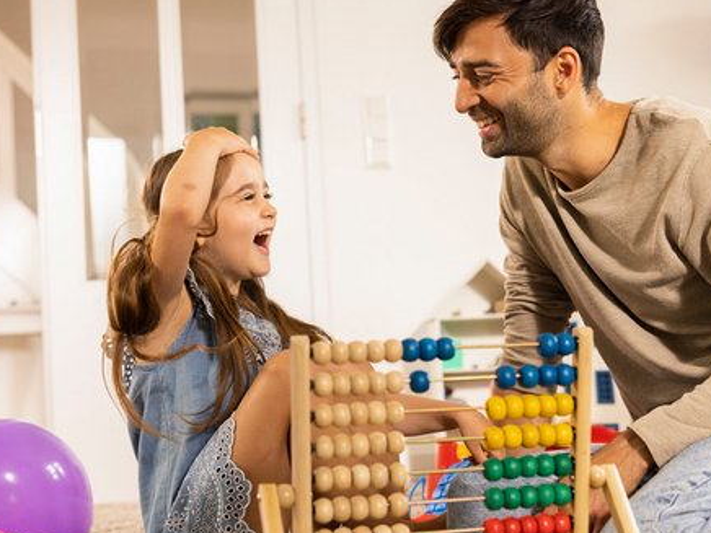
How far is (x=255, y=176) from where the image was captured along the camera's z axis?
2.06m

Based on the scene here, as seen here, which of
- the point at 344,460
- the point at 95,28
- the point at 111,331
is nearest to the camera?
the point at 344,460

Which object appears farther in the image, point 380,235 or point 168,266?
point 380,235

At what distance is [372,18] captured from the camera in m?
3.96

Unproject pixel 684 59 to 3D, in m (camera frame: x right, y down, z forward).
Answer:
(1.24, -0.78, 4.12)

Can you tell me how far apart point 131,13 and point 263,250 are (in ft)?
6.78

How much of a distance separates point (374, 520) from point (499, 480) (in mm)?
172

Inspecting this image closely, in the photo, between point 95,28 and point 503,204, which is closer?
point 503,204

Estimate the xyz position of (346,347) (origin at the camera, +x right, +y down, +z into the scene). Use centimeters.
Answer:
(-1, 9, 124)

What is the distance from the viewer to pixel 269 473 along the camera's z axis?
1.55 metres

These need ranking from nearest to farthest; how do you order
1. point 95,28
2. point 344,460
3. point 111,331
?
point 344,460 → point 111,331 → point 95,28

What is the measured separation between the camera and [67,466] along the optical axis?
258cm

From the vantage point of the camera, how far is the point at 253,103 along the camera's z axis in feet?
12.9

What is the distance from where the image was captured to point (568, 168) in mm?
1636

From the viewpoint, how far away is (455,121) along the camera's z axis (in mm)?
3986

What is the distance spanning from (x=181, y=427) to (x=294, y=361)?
63 centimetres

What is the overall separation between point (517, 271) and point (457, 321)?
6.74 ft

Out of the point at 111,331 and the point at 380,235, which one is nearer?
the point at 111,331

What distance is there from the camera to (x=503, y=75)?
1621mm

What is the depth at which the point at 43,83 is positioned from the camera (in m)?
3.80

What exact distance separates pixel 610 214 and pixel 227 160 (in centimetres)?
76

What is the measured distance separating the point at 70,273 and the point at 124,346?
2056 millimetres

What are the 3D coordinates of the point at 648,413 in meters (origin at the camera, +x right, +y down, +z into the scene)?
(0.40, 0.20, 1.51)
